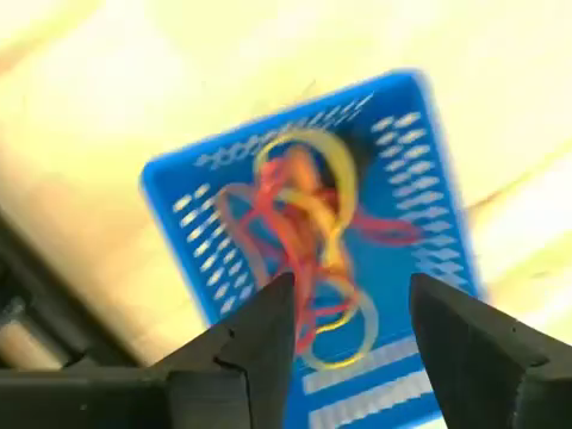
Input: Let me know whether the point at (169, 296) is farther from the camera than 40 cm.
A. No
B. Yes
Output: A
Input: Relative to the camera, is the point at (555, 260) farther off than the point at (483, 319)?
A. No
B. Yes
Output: B
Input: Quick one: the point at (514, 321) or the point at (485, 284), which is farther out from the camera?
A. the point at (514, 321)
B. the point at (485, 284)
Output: B
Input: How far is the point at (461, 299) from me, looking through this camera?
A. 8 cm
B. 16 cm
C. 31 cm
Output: A
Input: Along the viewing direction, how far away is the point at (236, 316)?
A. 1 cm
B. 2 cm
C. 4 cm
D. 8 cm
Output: D
